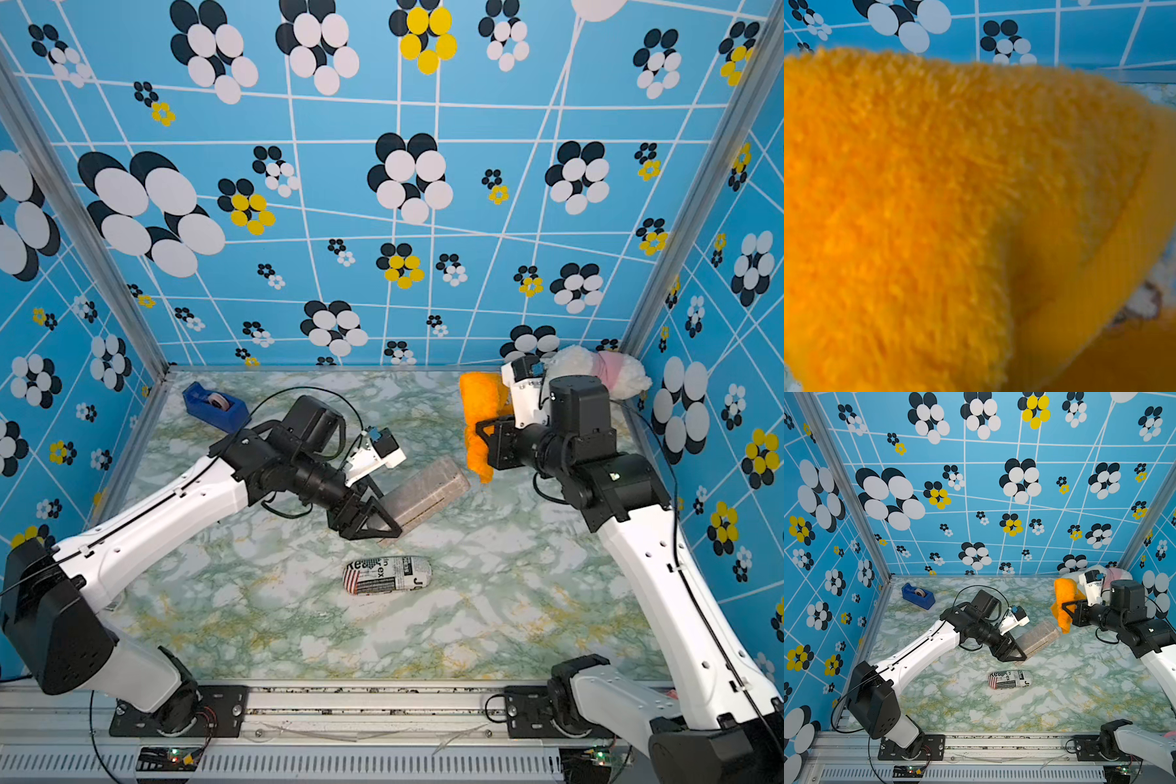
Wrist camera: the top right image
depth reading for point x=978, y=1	0.55 meters.
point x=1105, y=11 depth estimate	0.53 meters.
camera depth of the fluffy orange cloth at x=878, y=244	0.05 meters.
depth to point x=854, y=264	0.05 meters.
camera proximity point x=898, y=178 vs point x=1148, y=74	Point x=898, y=178.
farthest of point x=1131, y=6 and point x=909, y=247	Point x=1131, y=6.
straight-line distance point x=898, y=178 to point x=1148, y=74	0.57 meters.
